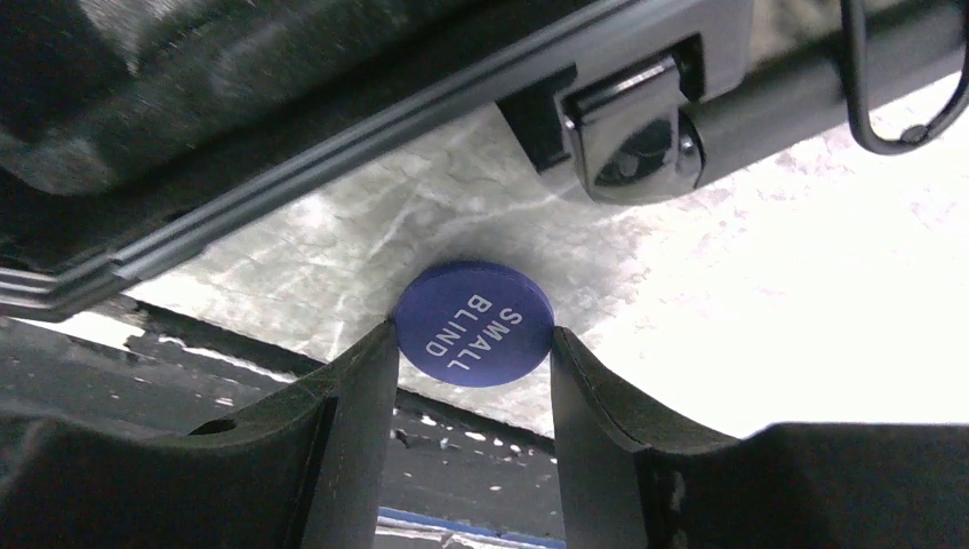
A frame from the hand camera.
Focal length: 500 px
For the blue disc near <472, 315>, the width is 4.6 centimetres.
